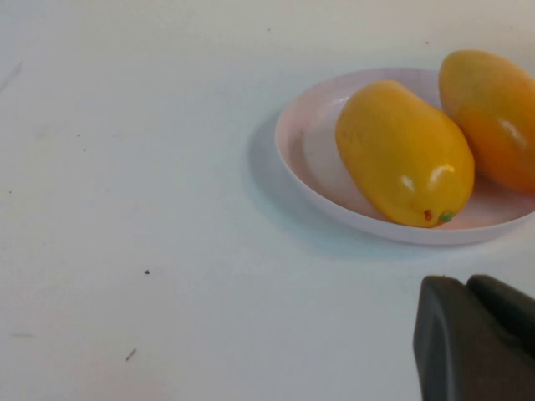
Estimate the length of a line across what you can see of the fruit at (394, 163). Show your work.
Physical size ≈ 6.2 cm
Edge pixels: (364, 194), (444, 114)
Apparent size = √((444 − 364)² + (194 − 114)²) = 113 px
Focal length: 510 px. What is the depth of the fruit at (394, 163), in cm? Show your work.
Depth = focal length × physical size / apparent size = 510 × 6.2 / 113 = 28.0 cm
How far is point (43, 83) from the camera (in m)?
0.430
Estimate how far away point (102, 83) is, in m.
0.429
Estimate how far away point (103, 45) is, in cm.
48.3
